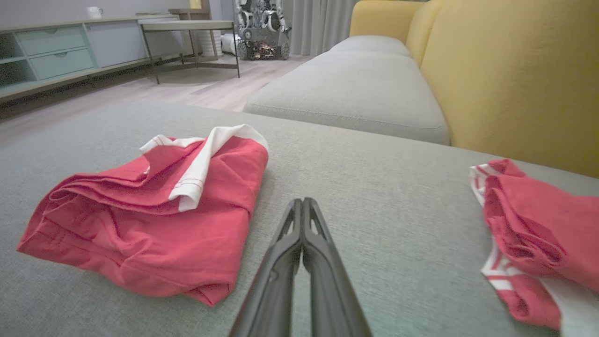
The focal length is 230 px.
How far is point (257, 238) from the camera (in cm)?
19.6
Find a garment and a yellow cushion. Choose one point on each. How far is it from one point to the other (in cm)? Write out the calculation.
Garment: at (142, 223), depth: about 17.3 cm
Yellow cushion: at (510, 66), depth: about 40.0 cm
Gap across the image: about 55.8 cm
Depth gap = 40.0 - 17.3 = 22.7 cm
Distance = sqrt(gap across the image^2 + depth gap^2) = sqrt(55.8^2 + 22.7^2) = 60.2 cm
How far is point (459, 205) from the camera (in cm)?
23.0
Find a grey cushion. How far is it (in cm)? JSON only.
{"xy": [385, 181], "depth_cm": 25.8}
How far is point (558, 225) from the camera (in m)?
0.163
